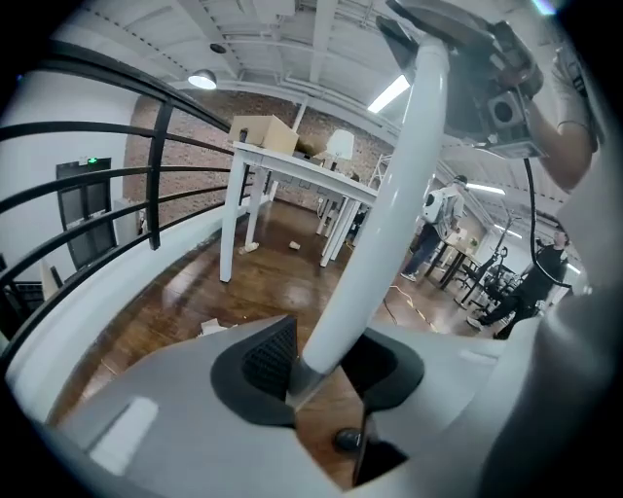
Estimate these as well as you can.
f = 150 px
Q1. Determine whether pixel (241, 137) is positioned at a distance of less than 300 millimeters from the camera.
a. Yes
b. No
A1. b

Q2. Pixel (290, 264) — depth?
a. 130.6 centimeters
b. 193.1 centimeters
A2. a

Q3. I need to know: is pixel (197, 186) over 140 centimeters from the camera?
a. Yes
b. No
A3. a

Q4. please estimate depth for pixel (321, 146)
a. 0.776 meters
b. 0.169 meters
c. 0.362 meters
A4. a

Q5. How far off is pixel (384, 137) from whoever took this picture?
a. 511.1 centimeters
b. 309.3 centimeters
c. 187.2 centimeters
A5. b

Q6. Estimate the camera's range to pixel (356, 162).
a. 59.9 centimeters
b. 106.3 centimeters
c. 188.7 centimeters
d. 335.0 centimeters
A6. d

